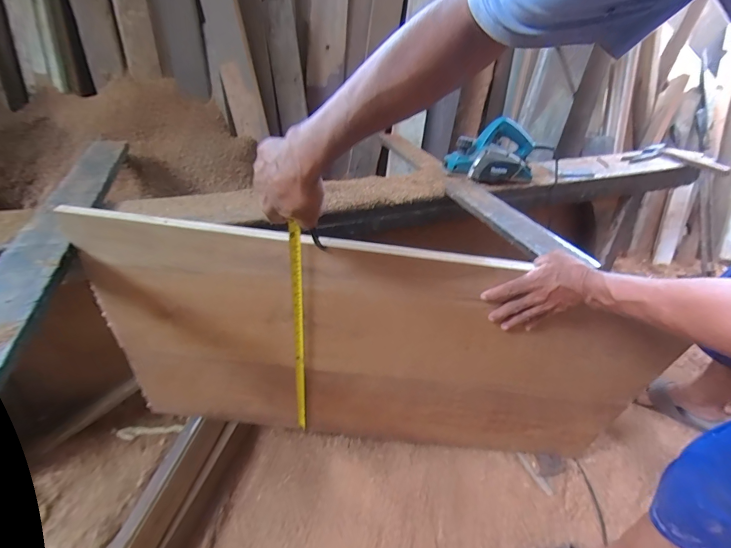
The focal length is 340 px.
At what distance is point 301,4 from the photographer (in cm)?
126.2

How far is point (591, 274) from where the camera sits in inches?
19.52

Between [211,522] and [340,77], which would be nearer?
[211,522]

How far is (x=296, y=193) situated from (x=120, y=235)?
0.371 meters

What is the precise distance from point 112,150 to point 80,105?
29.5 cm

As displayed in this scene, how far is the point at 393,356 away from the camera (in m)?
0.705

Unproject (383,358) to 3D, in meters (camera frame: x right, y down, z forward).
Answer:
(0.037, 0.178, 0.710)

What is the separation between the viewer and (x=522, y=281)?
555 millimetres

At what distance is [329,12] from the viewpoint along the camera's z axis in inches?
51.84

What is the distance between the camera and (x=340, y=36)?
1378 millimetres

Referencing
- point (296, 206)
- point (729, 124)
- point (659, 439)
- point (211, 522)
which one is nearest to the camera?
point (296, 206)

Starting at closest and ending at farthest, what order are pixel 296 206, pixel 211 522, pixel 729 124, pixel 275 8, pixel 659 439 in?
pixel 296 206, pixel 211 522, pixel 659 439, pixel 275 8, pixel 729 124

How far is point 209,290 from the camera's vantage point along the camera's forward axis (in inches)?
24.58

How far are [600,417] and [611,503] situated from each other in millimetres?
281

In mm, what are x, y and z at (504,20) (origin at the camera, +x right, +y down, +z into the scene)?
(118, -215, 287)

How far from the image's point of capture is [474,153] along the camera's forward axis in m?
0.949

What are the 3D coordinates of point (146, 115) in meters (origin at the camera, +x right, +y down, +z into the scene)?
(-0.758, -0.549, 1.168)

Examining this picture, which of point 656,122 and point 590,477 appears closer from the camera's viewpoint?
point 590,477

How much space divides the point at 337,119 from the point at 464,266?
12.80 inches

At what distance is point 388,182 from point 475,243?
327 mm

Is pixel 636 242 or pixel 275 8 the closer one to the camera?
pixel 275 8

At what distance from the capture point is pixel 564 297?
1.734 feet

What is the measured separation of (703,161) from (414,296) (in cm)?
141.3
